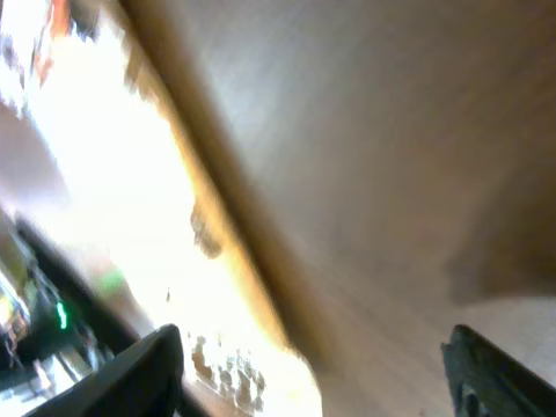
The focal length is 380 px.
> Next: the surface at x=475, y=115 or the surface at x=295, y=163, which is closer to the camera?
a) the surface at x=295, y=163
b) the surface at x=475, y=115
b) the surface at x=475, y=115
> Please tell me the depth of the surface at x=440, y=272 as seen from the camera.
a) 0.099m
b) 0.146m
a) 0.099m
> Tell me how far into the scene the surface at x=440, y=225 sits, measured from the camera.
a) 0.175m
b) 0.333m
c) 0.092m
c) 0.092m
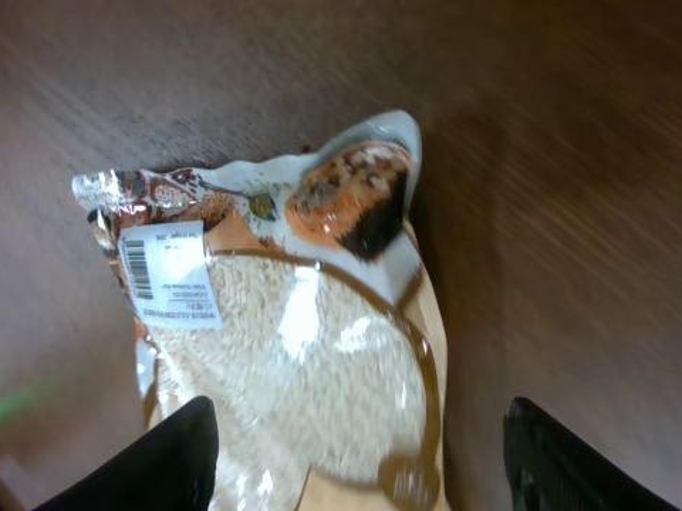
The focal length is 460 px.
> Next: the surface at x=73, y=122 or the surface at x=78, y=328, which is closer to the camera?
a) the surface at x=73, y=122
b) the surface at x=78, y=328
a) the surface at x=73, y=122
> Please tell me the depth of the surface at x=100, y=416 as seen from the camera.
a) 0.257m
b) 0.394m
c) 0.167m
a) 0.257m
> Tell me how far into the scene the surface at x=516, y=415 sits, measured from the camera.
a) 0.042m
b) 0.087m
b) 0.087m
